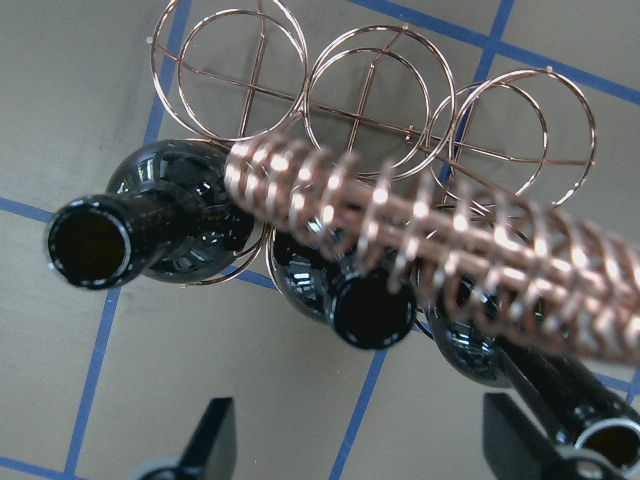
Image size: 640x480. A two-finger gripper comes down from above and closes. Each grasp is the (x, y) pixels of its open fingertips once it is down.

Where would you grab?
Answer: [[531, 94], [541, 54]]

